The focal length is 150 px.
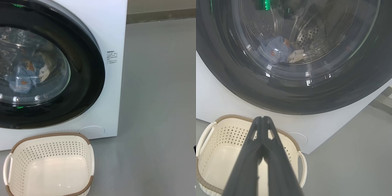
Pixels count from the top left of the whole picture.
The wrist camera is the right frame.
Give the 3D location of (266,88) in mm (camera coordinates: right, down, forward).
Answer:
(-72, -26, 367)

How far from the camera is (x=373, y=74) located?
1.156ft

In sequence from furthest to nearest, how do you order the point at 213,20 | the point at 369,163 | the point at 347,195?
the point at 369,163, the point at 347,195, the point at 213,20

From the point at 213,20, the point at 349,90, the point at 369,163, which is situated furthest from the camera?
the point at 369,163

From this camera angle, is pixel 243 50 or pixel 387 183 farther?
pixel 387 183

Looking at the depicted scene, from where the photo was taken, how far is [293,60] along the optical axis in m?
0.413

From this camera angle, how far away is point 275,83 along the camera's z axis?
0.373 m

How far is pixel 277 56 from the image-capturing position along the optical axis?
39.7 cm

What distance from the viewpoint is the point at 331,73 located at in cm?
37.3

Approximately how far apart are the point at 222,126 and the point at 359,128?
847 millimetres

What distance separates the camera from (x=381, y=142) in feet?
3.264

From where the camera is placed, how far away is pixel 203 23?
25.4 cm

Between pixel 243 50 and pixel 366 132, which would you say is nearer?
pixel 243 50

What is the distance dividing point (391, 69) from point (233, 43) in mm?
348

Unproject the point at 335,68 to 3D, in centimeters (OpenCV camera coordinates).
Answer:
(9.7, -7.3, 37.2)

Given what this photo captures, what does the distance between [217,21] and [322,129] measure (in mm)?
441

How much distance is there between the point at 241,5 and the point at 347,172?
0.723 m

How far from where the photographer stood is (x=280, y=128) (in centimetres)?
50.7

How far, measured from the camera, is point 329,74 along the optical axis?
1.230 ft

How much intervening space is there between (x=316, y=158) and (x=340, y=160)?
131 mm

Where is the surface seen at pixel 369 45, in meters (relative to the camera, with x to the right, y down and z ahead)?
(0.154, -0.109, 0.325)

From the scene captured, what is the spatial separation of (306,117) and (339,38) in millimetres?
241

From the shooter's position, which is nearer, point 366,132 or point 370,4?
point 370,4
